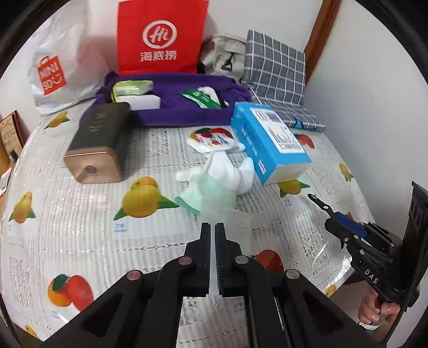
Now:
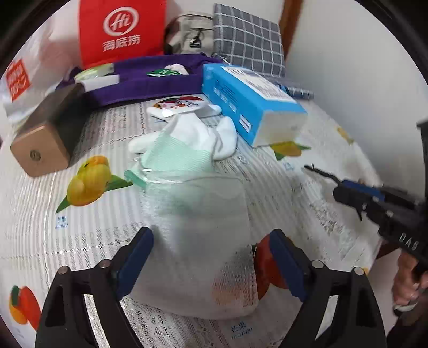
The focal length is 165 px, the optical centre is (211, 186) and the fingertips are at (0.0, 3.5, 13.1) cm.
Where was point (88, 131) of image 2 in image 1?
[134, 149]
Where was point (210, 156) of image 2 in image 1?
[234, 192]
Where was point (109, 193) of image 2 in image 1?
[161, 210]
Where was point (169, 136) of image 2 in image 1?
[207, 173]
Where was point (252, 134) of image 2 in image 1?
[266, 176]
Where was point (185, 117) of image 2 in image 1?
[218, 154]
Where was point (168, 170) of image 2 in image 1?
[207, 202]
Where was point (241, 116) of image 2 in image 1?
[260, 161]
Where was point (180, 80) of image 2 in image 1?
[214, 113]
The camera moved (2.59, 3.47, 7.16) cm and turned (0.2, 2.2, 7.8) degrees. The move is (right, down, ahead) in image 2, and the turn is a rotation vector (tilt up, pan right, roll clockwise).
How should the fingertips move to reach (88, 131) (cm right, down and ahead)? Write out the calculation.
In image 1: (134, 149)
Lens distortion: too large to triangulate
Depth by eye ≈ 17.2 cm
Right of the camera ≈ -17.0 cm
Down from the camera ≈ -7.5 cm
From the fingertips = (right, down, depth) − fingertips = (-17.0, -7.5, 17.2) − (0.0, 3.5, 13.1) = (-17.0, -11.0, 4.1) cm
Between the fingers? no
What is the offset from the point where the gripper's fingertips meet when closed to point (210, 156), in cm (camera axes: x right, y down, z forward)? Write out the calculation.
In image 1: (234, 192)
Lens distortion: small
With the camera's turn undone = (234, 192) rotated by (-0.2, -2.2, -7.8) degrees = (228, 190)
Parallax in y = 190 − 156 = 34 px
Pixels from centre = 190 − 186 = 4 px
Depth = (focal length × move down − pixels from centre × move ahead) ÷ parallax = (165 × 3.47 − 4 × 7.16) ÷ 34 = (572.55 − 28.64) ÷ 34 = 543.91 ÷ 34 = 16.0 cm
Right of the camera = (x − centre x) × depth ÷ focal length = (210 − 211) × 16.0 ÷ 165 = -0.1 cm
Down from the camera = (y − centre y) × depth ÷ focal length = (156 − 186) × 16.0 ÷ 165 = -2.9 cm
From the fingertips = (right, down, depth) − fingertips = (-0.1, -2.9, 16.0) − (0.0, 3.5, 13.1) = (-0.1, -6.4, 2.9) cm
Between the fingers? no
